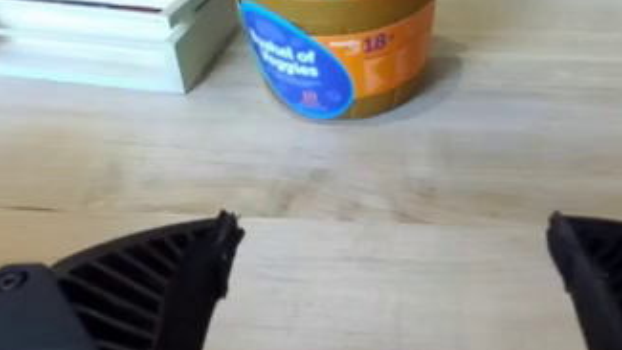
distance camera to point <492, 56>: 52 centimetres
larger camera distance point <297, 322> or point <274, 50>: point <274, 50>
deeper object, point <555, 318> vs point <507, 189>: point <507, 189>
